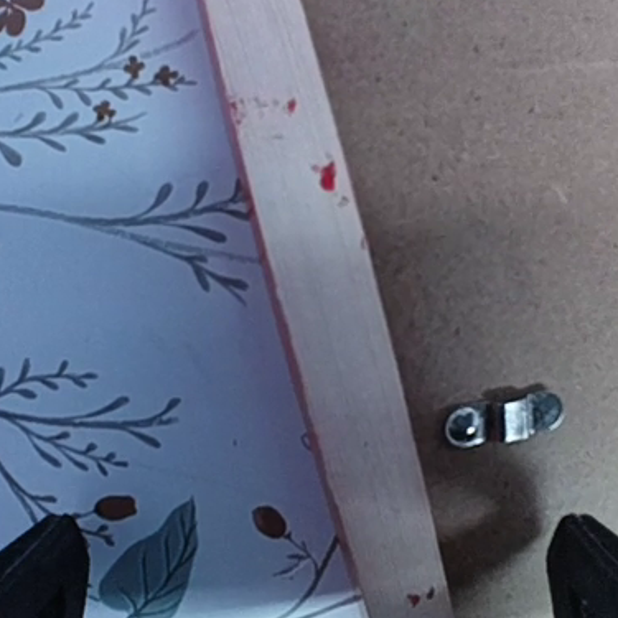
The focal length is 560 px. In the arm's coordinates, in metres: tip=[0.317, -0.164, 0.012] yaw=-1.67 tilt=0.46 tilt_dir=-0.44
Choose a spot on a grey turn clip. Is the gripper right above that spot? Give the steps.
Grey turn clip: pixel (473, 422)
Where the gripper would land: (309, 527)
Error right in the image: about 0.030 m
Error up in the image: about 0.023 m
Image right, in the arm's axes = (cos(yaw), sin(yaw)) = (cos(-1.67), sin(-1.67)) = (-0.099, -0.995)
Image up, in the arm's axes = (-sin(yaw), cos(yaw)) = (0.995, -0.099)
Move = error right * image right + error up * image up = 0.030 * (-0.099, -0.995) + 0.023 * (0.995, -0.099) = (0.020, -0.032) m
Goal = tip + move = (0.317, -0.164) + (0.020, -0.032) = (0.337, -0.196) m
Distance to move = sqrt(0.020^2 + (-0.032)^2) = 0.038 m
Lined up (within 0.02 m)? 0.038 >= 0.02, so no
